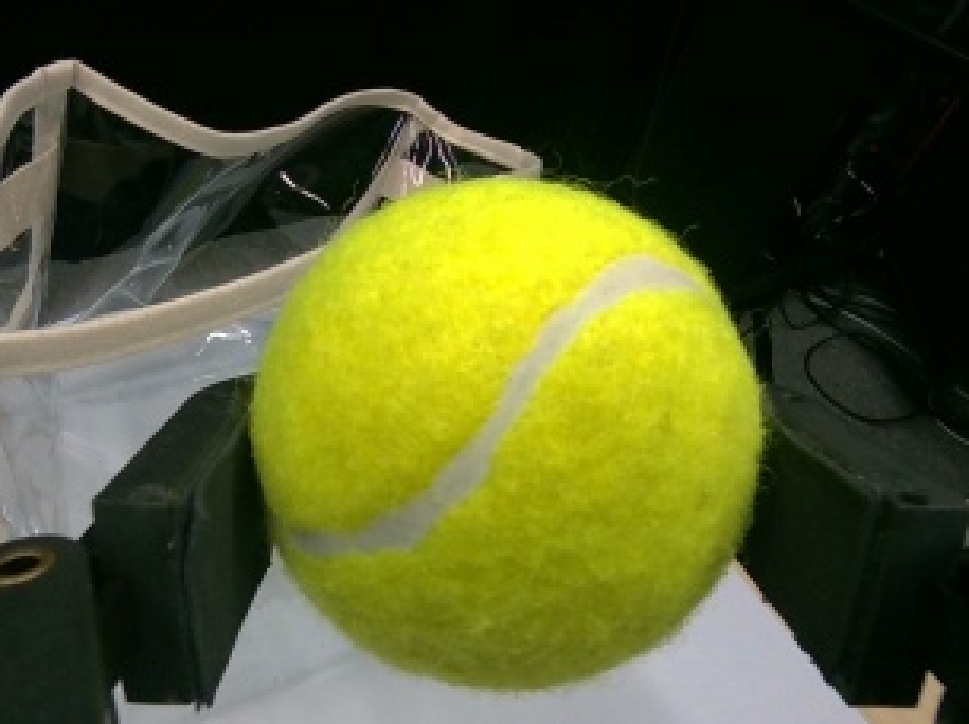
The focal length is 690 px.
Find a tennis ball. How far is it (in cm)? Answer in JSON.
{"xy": [509, 436], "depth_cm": 6.6}
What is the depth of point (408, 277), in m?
0.071
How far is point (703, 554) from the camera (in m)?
0.075
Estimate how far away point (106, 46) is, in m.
1.061
